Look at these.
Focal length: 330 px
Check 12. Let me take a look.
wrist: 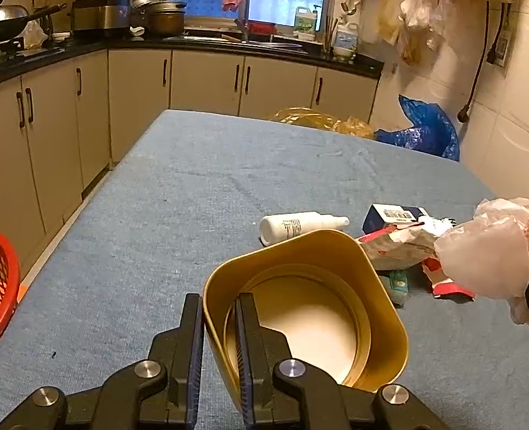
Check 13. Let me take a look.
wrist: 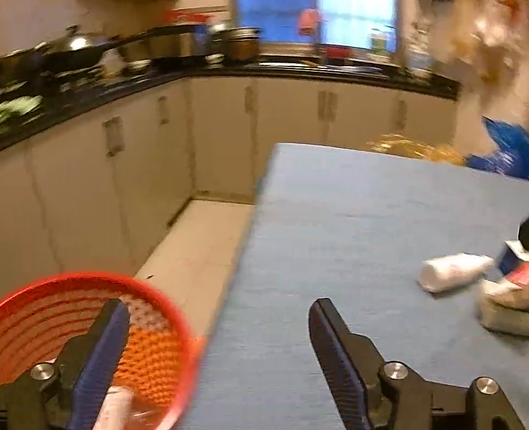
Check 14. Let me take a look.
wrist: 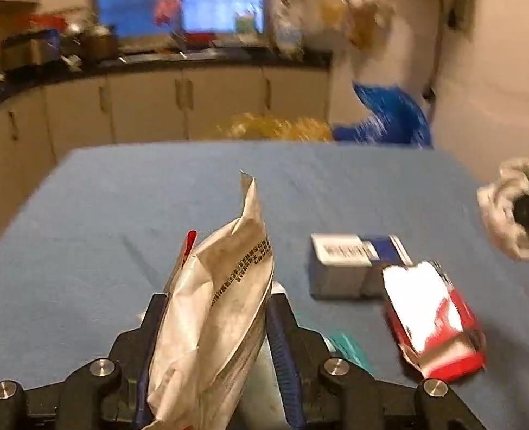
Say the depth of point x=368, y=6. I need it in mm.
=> about 915 millimetres
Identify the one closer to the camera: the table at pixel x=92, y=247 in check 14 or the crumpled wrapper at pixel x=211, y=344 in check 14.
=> the crumpled wrapper
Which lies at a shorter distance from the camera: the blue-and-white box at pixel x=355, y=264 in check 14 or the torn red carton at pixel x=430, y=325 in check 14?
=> the torn red carton
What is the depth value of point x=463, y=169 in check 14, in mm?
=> about 545 millimetres
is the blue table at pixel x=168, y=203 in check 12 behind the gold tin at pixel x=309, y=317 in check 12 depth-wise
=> yes
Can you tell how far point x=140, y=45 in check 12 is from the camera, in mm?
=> about 1473 millimetres
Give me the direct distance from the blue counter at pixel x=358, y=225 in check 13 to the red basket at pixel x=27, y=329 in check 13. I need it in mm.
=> about 386 millimetres
